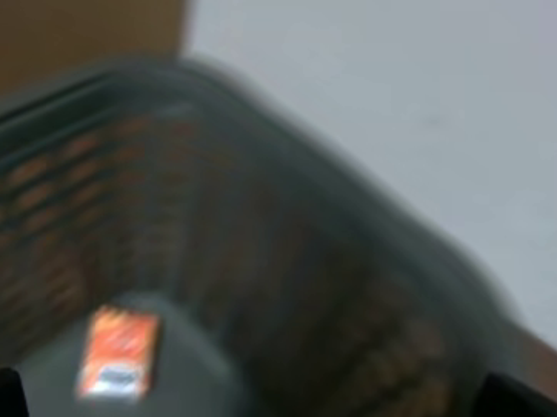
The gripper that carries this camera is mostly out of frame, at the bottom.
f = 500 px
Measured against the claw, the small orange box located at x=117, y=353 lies left.
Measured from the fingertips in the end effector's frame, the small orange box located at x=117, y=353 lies 113 mm left, 225 mm down and 273 mm forward.
